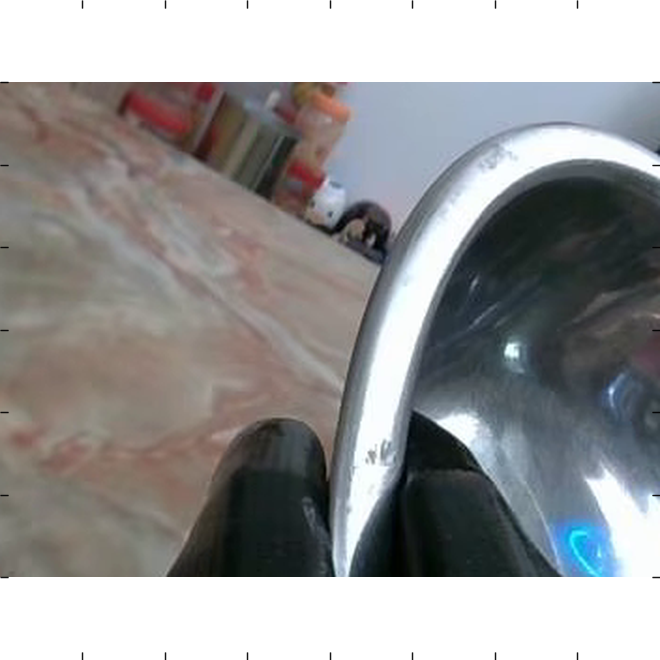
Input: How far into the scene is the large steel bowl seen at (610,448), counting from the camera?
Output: Approx. 174 mm
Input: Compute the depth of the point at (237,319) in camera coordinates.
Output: Approx. 520 mm
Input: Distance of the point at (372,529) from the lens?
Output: Approx. 74 mm
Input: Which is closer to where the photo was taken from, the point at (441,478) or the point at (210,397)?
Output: The point at (441,478)
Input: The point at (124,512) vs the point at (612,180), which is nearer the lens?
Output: The point at (612,180)
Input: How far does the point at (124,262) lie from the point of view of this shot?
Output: Approx. 497 mm
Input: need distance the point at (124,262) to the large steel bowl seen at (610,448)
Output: Approx. 385 mm
